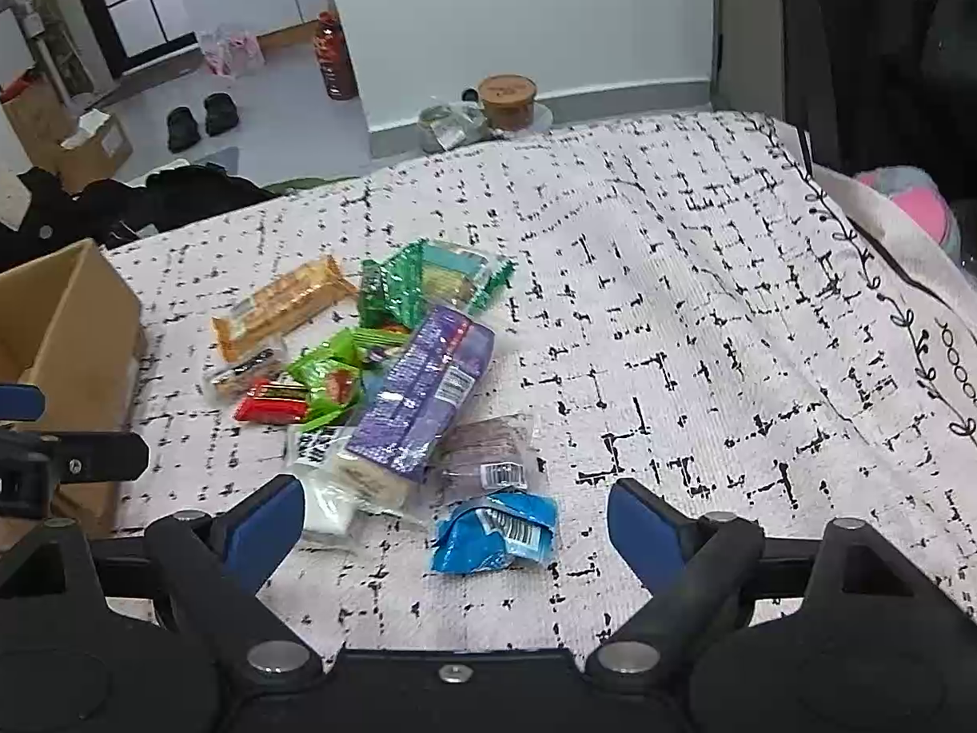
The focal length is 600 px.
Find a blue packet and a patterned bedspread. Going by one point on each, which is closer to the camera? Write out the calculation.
Blue packet: at (489, 531), depth ≈ 25.2 cm
Patterned bedspread: at (699, 324), depth ≈ 31.0 cm
Comparison: 25.2 < 31.0
Closer: blue packet
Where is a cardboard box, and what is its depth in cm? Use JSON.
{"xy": [59, 321], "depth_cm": 31.8}
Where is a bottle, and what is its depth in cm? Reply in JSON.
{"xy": [325, 50], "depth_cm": 160.5}
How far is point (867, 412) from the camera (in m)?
0.260
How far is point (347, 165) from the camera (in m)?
1.468
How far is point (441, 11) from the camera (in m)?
1.242
